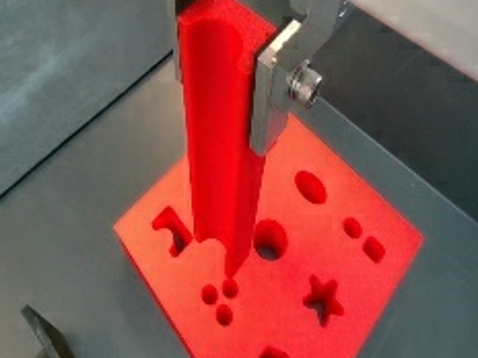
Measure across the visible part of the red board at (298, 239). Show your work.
Physical size ≈ 22.2 cm
Endpoints: (188, 349), (359, 179)
Size in the image = sqrt((359 - 188)^2 + (349 - 179)^2) = 241 px
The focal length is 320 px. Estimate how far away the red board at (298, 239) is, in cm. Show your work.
Distance = focal length * physical size / size in the image = 320 * 22.2 / 241 = 29.5 cm
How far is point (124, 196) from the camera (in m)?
0.404
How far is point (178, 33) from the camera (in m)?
0.127
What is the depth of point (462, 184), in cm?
37.1
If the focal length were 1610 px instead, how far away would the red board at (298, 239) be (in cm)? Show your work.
Distance = focal length * physical size / size in the image = 1610 * 22.2 / 241 = 148.3 cm
